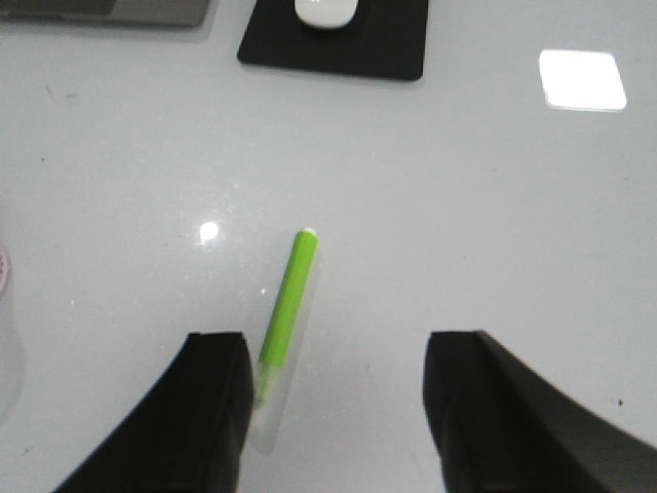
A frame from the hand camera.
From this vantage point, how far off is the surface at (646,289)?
34.1 centimeters
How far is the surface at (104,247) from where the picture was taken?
35.5 centimeters
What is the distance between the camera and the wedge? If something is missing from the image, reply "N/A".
N/A
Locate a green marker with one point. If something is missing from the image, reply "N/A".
(284,308)
